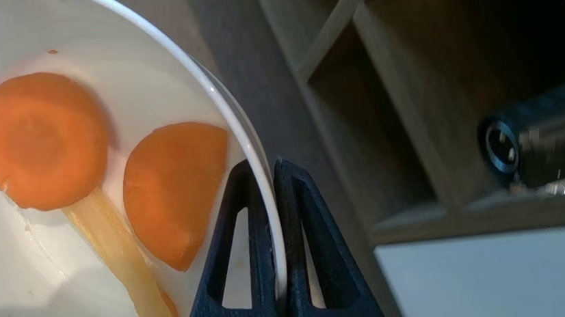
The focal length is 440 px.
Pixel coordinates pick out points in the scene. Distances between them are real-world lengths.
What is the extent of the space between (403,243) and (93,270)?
322 millimetres

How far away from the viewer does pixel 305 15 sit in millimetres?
483

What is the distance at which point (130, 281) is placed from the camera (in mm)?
132

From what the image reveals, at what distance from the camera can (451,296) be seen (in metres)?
0.363

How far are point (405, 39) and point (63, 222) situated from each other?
0.276m

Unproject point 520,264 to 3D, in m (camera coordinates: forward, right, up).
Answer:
(0.279, 0.145, -0.066)

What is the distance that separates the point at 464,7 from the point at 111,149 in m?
0.303

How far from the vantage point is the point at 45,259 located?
138mm

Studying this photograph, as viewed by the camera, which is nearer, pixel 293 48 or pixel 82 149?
pixel 82 149

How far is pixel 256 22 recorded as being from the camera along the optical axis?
0.639 metres

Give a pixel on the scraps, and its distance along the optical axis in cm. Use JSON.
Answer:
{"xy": [42, 141], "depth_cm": 11.9}

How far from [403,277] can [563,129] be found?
0.951 feet

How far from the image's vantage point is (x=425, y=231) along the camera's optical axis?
36.4cm

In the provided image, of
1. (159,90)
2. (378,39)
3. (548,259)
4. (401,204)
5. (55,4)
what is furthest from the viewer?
(401,204)

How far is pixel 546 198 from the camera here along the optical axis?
248mm

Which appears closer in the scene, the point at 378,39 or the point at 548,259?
the point at 548,259

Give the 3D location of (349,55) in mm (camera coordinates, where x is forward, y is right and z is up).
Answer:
(414, 59, 93)

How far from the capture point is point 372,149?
436 mm
